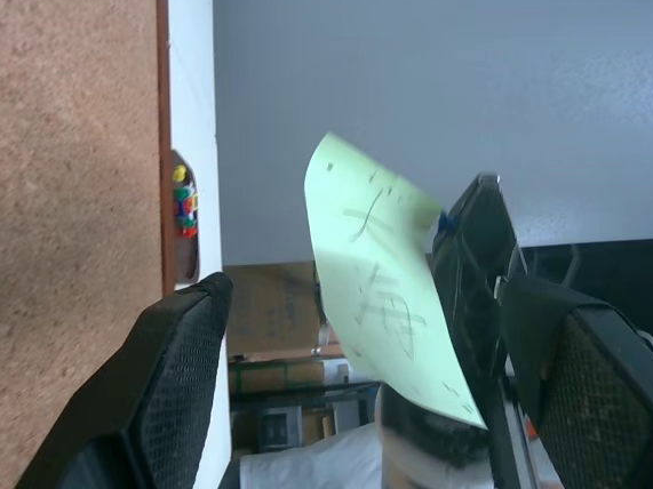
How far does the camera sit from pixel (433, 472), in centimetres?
Looks like 16.0 centimetres.
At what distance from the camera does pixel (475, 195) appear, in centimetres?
About 13.2 centimetres.
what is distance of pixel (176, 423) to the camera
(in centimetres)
Looks like 6.9 centimetres.
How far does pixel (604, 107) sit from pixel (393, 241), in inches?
Around 30.4 inches.
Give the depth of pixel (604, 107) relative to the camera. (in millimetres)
It's about 734 millimetres away.
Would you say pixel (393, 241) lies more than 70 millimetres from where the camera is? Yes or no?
Yes.
